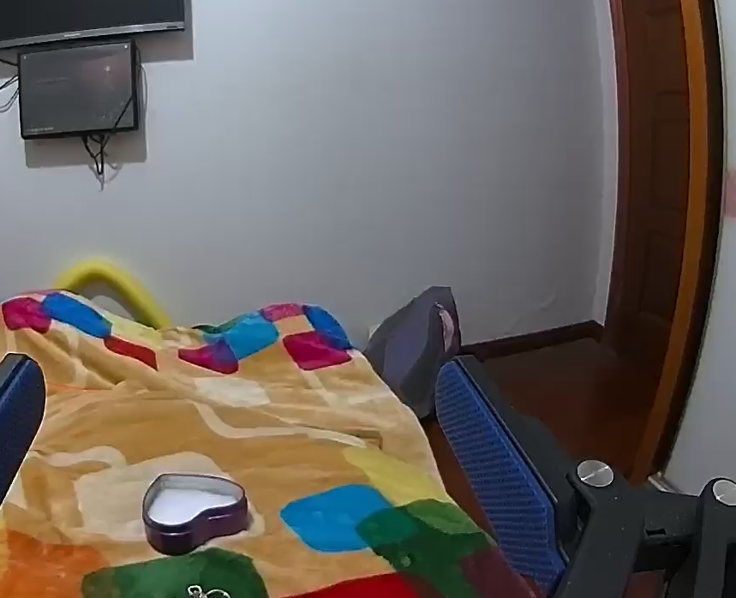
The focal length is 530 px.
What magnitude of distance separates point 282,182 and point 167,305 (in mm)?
574

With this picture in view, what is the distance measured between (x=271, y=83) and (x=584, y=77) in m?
1.330

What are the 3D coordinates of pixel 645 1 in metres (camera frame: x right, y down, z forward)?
(1.175, -1.063, 1.636)

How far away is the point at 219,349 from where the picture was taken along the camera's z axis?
1034mm

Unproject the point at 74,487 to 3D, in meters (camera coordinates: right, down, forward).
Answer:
(-0.298, 0.215, 0.481)

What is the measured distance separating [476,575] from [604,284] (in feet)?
6.841

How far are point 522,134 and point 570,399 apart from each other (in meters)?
1.008

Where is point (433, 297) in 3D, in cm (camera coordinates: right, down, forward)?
(22.3, -0.1, 178.0)

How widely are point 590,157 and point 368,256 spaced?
42.61 inches

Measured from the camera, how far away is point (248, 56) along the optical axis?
155.0 cm

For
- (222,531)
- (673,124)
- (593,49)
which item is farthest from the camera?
(593,49)

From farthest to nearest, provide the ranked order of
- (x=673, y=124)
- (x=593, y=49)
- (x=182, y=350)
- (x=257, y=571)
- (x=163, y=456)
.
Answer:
(x=593, y=49), (x=673, y=124), (x=182, y=350), (x=163, y=456), (x=257, y=571)

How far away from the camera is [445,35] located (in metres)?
1.737

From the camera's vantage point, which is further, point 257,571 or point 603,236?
point 603,236

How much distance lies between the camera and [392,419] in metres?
0.833

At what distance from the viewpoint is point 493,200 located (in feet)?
6.500

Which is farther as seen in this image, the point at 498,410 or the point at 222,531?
the point at 222,531

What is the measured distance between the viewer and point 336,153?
5.693 feet

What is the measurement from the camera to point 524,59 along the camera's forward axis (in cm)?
186.2

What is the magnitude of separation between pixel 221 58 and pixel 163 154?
37.0 cm

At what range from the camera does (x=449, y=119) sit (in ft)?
6.002

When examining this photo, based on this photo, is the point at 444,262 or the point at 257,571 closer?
the point at 257,571

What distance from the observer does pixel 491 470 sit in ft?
0.359
